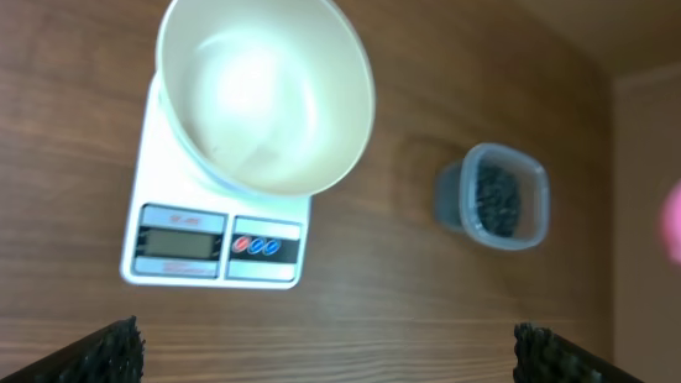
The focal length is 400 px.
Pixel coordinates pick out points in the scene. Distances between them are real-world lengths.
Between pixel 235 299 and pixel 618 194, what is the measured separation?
2.636ft

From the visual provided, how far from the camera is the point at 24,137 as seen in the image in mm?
281

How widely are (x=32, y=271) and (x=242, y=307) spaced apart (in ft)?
0.530

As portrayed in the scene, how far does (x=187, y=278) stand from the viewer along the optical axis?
32.0 cm

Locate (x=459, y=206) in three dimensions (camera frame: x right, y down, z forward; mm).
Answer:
(137, 18, 465)

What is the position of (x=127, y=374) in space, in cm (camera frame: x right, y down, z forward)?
(-4.8, 4.1, 8.8)

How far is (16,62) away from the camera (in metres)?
0.283

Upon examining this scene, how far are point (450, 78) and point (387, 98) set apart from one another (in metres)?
0.126

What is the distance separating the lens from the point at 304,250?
1.320 feet

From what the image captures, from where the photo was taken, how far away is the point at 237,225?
1.124ft

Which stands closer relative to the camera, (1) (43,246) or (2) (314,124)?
(1) (43,246)

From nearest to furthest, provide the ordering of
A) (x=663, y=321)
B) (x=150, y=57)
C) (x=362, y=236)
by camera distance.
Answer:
(x=150, y=57), (x=362, y=236), (x=663, y=321)

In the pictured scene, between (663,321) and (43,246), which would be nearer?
(43,246)

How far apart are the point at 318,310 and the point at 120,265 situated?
18.9 centimetres

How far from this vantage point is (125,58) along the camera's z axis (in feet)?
1.065

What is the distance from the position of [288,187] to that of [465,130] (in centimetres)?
34.5

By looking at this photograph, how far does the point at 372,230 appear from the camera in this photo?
0.454 m

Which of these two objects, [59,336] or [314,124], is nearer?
[59,336]

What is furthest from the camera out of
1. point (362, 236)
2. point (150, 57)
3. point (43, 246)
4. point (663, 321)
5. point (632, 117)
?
point (632, 117)

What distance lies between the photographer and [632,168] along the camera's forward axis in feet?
2.619

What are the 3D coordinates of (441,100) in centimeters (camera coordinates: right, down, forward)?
(13.5, -12.1, 54.2)

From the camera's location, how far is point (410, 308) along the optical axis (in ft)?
1.565

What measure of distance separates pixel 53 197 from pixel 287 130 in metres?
0.185
